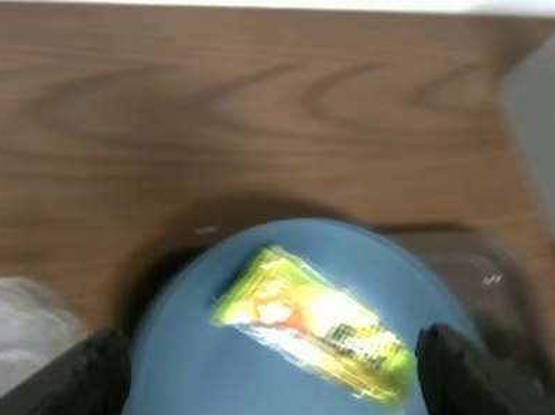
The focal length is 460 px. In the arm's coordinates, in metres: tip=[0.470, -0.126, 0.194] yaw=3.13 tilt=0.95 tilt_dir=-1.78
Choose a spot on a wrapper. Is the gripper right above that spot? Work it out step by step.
Wrapper: at (284, 305)
Spot straight below the gripper: (179, 390)
Offset right in the image ~ 0.059 m
Offset up in the image ~ 0.050 m
Image right, in the arm's axes = (cos(yaw), sin(yaw)) = (cos(3.13), sin(3.13)) = (-1.000, 0.012)
Image up, in the arm's axes = (-sin(yaw), cos(yaw)) = (-0.012, -1.000)
Move = offset right * image right + offset up * image up = 0.059 * (-1.000, 0.012) + 0.050 * (-0.012, -1.000) = (-0.060, -0.049) m
New position = tip + move = (0.470, -0.126) + (-0.060, -0.049) = (0.410, -0.175) m
Length of the move = sqrt((-0.060)**2 + (-0.049)**2) = 0.077 m
Lined up (within 0.02 m)? 0.077 >= 0.02, so no
